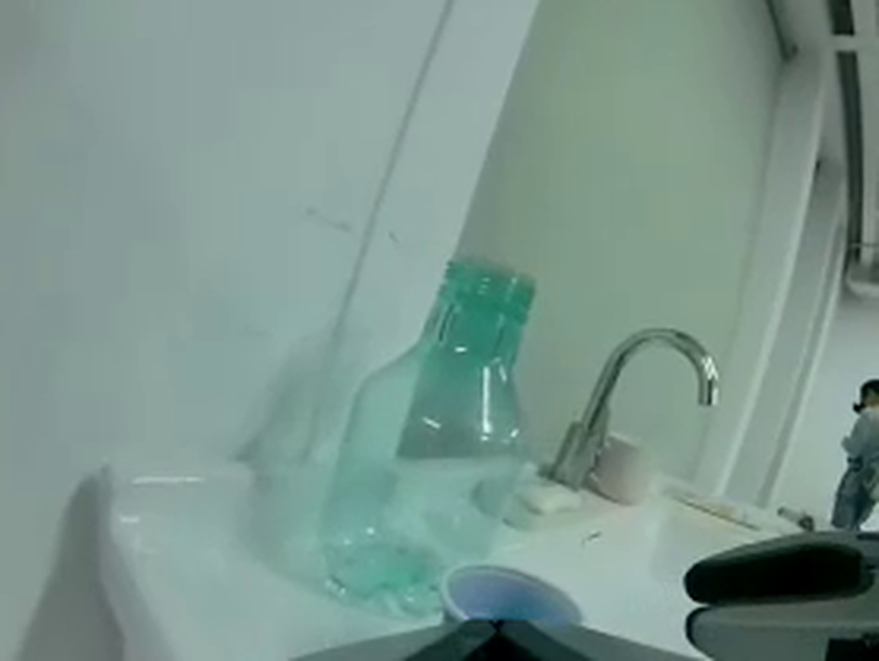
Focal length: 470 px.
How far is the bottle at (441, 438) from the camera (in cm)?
32.4
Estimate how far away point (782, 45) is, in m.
1.68
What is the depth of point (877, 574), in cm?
18.5
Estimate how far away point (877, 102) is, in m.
1.92
